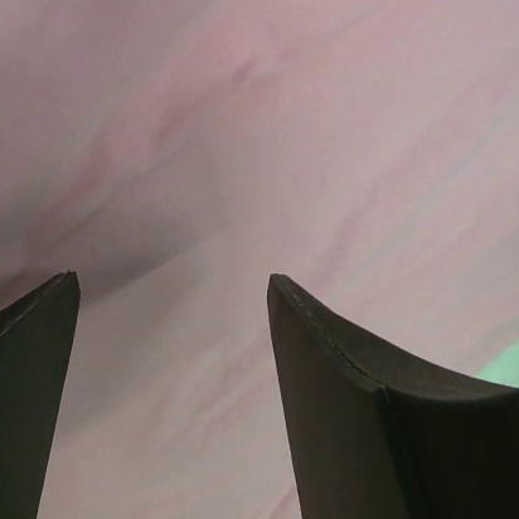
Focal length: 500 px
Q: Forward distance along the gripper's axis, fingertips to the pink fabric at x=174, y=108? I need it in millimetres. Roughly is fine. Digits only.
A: 43
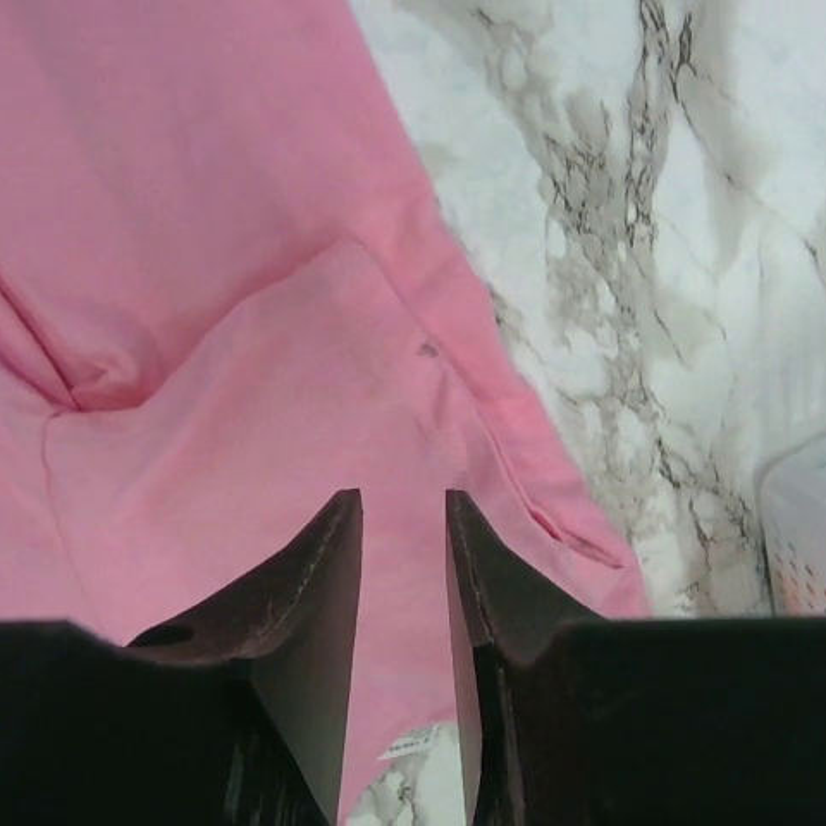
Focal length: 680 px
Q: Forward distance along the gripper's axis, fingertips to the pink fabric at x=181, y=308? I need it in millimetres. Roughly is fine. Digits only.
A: 73
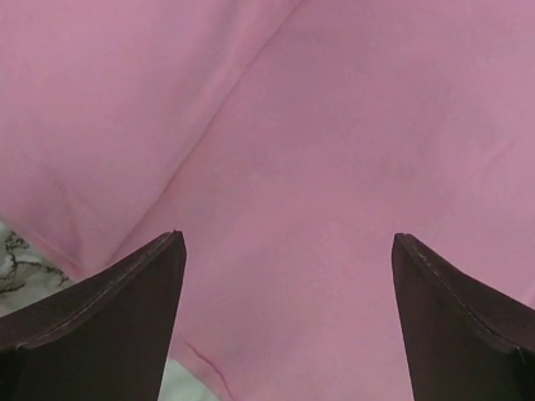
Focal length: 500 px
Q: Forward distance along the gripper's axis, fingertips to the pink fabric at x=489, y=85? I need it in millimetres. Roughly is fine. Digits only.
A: 100
